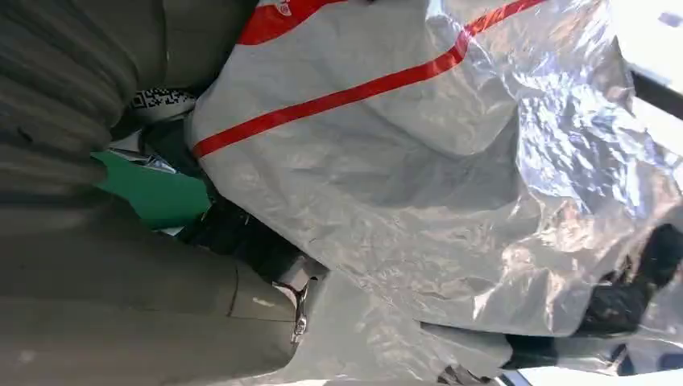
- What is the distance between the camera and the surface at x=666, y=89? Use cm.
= 174.5
